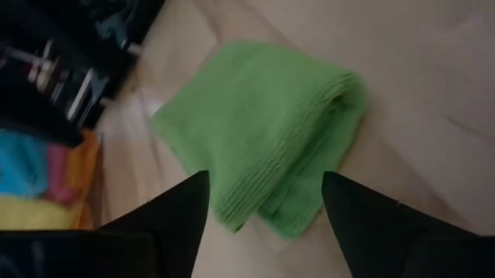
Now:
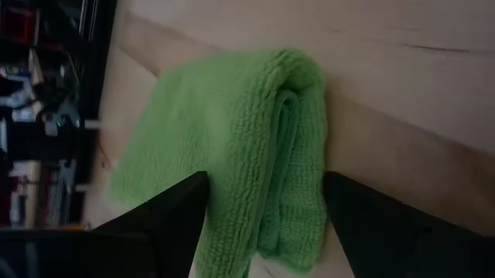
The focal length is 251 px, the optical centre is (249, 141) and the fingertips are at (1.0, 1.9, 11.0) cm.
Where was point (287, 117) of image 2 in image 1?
[325, 122]
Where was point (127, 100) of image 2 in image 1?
[177, 44]
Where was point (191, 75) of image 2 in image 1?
[261, 57]
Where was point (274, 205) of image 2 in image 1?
[286, 182]
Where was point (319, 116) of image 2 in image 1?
[350, 131]
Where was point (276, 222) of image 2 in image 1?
[282, 195]
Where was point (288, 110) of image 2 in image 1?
[329, 117]
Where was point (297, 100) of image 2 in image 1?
[340, 113]
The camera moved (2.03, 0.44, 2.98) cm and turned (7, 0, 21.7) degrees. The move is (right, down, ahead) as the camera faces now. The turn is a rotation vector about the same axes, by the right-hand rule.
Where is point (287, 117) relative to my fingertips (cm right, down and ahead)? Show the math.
Same point in image 1: (325, 122)
Lens distortion: small
Corrected for the turn = (325, 122) rotated by (-7, 0, -21.7) degrees = (318, 125)
Parallax in x = 318 − 287 = 31 px
Pixels from centre = 318 − 249 = 69 px
Depth = (focal length × move right − pixels from centre × move ahead) ÷ parallax = (251 × 2.03 − 69 × 2.98) ÷ 31 = (509.53 − 205.62) ÷ 31 = 303.91 ÷ 31 = 9.8 cm
Right of the camera = (x − centre x) × depth ÷ focal length = (287 − 249) × 9.8 ÷ 251 = 1.5 cm
Down from the camera = (y − centre y) × depth ÷ focal length = (117 − 141) × 9.8 ÷ 251 = -0.9 cm
Offset = (right, down, depth) − fingertips = (1.5, -0.9, 9.8) − (1.0, 1.9, 11.0) = (0.5, -2.8, -1.2) cm
Would the fingertips close on that exact spot? no
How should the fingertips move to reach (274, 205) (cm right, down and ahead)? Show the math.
Same point in image 1: (286, 182)
Lens distortion: small
Corrected for the turn = (286, 182) rotated by (-7, 0, -21.7) degrees = (306, 196)
Parallax in x = 306 − 274 = 32 px
Pixels from centre = 306 − 249 = 57 px
Depth = (focal length × move right − pixels from centre × move ahead) ÷ parallax = (251 × 2.03 − 57 × 2.98) ÷ 32 = (509.53 − 169.86) ÷ 32 = 339.67 ÷ 32 = 10.6 cm
Right of the camera = (x − centre x) × depth ÷ focal length = (274 − 249) × 10.6 ÷ 251 = 1.1 cm
Down from the camera = (y − centre y) × depth ÷ focal length = (205 − 141) × 10.6 ÷ 251 = 2.7 cm
Offset = (right, down, depth) − fingertips = (1.1, 2.7, 10.6) − (1.0, 1.9, 11.0) = (0.1, 0.8, -0.4) cm
Would the fingertips close on that exact spot? yes
